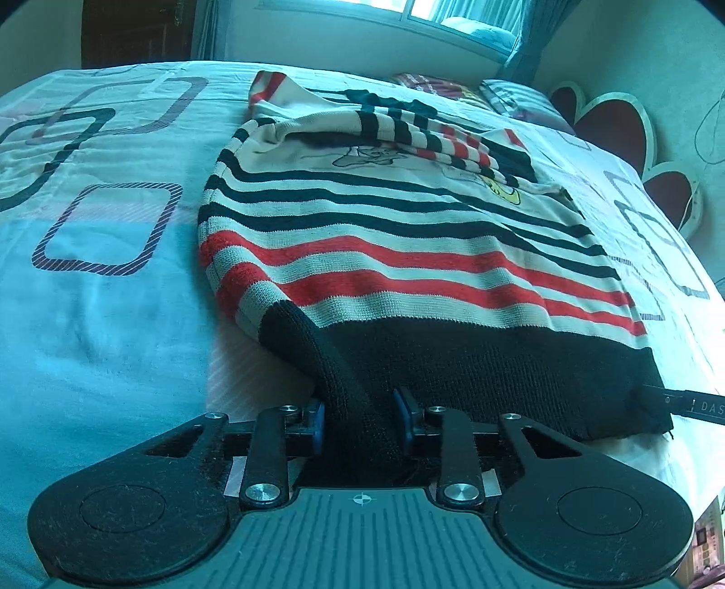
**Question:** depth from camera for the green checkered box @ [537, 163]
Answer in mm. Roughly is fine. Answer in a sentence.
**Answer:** The camera can't see the green checkered box from here.

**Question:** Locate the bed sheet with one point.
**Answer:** [99, 290]

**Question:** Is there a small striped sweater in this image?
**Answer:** Yes

